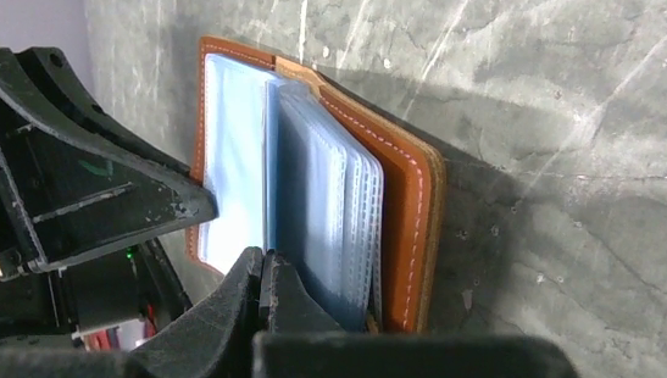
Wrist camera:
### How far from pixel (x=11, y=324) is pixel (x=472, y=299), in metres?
That's roughly 0.346 m.

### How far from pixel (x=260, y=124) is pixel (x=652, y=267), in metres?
That's roughly 0.111 m.

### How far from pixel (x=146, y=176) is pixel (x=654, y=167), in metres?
That's roughly 0.180 m.

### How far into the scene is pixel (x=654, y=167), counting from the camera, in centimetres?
8.2 cm or so.

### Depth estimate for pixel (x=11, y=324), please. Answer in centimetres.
Pixel (x=11, y=324) sits about 34.5 cm away.

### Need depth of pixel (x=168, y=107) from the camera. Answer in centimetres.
31.9 cm or so.

